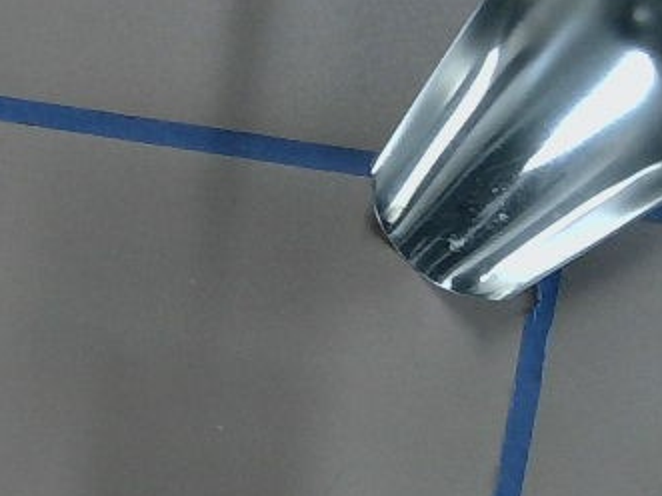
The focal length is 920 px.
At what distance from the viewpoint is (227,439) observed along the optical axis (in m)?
0.36

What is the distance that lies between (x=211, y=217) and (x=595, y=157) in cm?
14.3

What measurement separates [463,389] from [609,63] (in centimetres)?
12.8

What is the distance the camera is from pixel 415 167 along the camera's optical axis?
34.4 centimetres

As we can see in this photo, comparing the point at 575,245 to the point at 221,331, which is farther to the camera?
the point at 221,331

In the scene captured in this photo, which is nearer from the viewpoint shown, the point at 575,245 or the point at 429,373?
the point at 575,245

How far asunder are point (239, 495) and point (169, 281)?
0.291 feet

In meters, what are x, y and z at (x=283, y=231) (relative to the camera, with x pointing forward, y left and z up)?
(0.362, 0.019, 0.007)

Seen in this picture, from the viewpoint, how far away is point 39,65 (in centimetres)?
37.1

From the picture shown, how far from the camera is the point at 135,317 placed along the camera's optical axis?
36.2 cm

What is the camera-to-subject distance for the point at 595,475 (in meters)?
0.35

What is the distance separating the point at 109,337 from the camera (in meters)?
0.36

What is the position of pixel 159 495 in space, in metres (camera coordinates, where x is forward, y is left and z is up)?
(0.357, 0.068, -0.098)

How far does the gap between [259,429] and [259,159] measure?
0.11 meters

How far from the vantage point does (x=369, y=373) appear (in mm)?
357

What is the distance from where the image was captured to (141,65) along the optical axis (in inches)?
14.52

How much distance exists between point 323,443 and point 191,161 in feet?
0.40

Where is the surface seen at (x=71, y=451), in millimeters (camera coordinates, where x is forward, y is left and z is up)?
(360, 104, -81)

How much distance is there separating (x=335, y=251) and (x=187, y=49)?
0.10 metres

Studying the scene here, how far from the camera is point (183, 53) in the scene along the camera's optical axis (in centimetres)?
36.8
